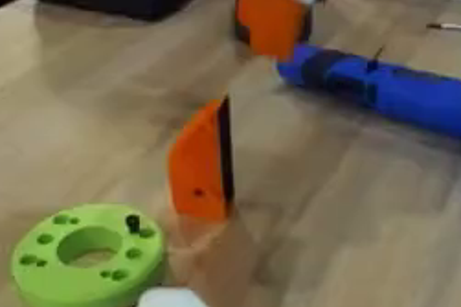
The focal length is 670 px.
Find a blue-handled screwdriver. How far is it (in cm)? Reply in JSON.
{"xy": [427, 100], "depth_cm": 53.7}
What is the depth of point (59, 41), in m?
0.68
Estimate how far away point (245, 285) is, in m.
0.41
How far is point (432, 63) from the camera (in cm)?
67.3
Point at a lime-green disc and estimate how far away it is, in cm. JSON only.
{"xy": [89, 256], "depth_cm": 42.2}
